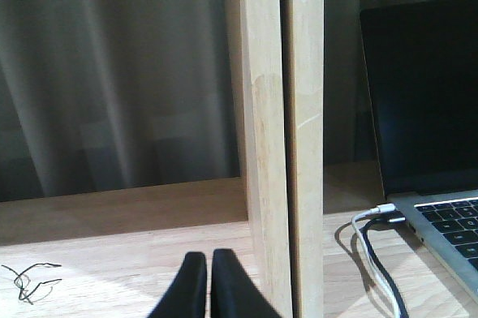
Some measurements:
The fingertips would draw even with the upright post at column 266, row 146 after a forward move of 0.135 m.
The lateral offset of the upright post at column 266, row 146 from the gripper fingertips is 0.037 m to the right.
